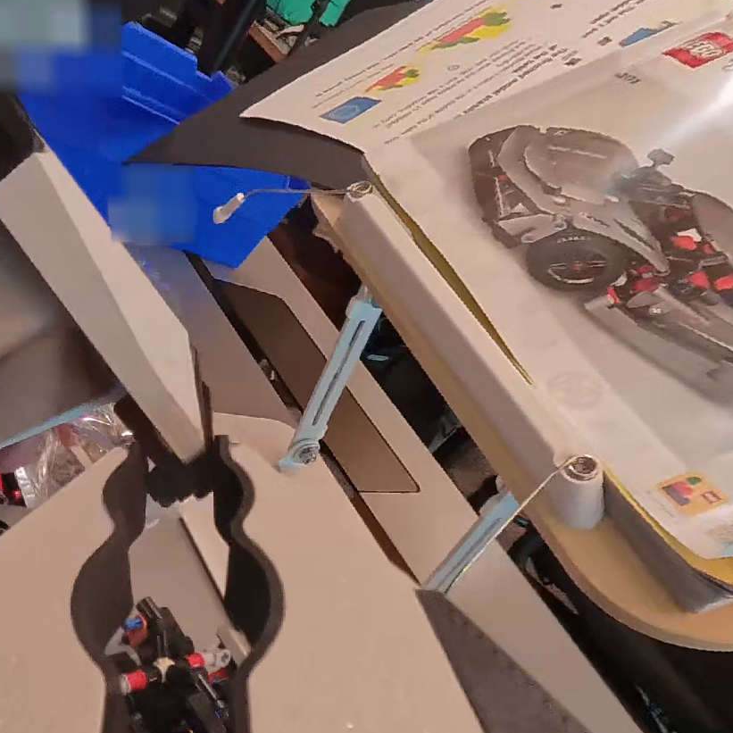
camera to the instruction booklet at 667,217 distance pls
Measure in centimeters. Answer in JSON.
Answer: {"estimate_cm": 38.1}
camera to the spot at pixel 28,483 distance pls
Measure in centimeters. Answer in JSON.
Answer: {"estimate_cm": 31.7}
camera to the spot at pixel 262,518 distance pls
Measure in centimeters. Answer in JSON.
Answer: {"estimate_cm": 10.5}
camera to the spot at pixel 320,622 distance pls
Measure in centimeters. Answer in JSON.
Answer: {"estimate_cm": 8.6}
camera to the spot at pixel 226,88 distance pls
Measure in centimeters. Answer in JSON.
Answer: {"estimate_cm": 80.8}
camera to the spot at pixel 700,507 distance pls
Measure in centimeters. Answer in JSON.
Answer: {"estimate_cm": 28.8}
